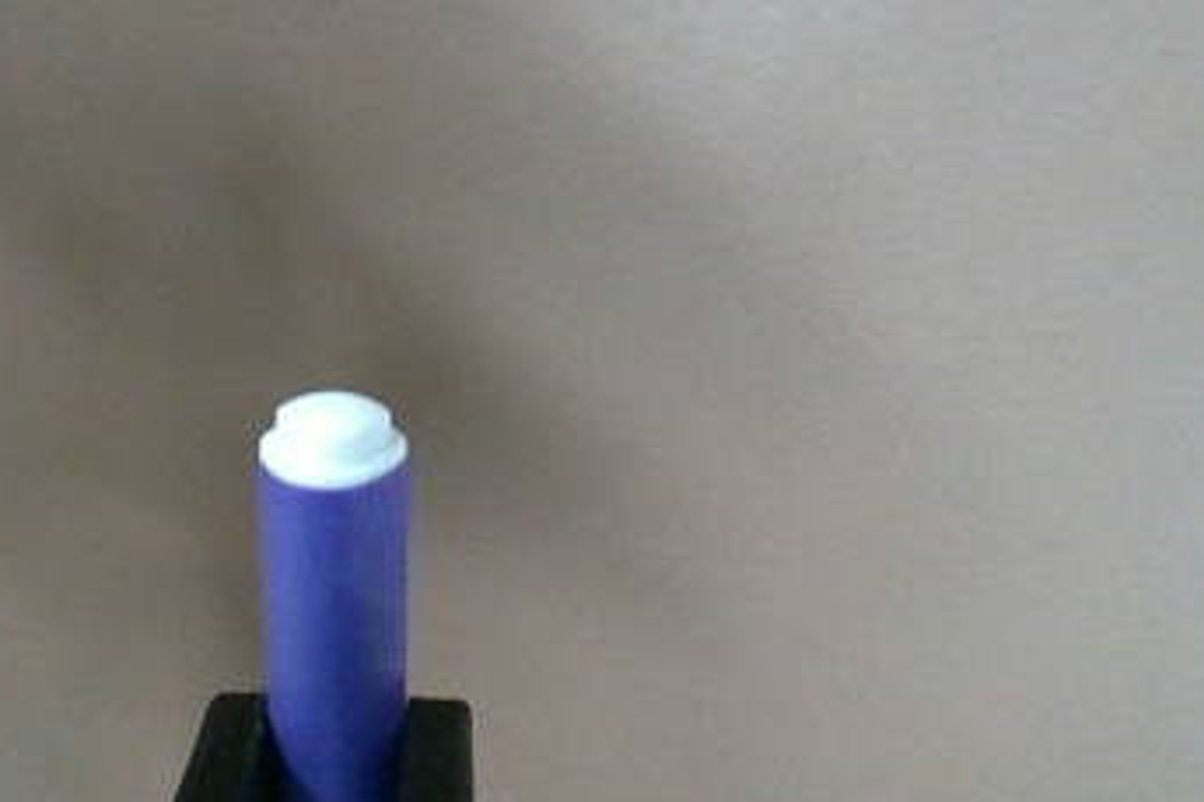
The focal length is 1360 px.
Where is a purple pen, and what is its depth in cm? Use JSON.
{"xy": [334, 460], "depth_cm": 13.6}
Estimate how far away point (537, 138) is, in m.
0.212
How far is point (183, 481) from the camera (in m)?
0.231
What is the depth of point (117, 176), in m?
0.214
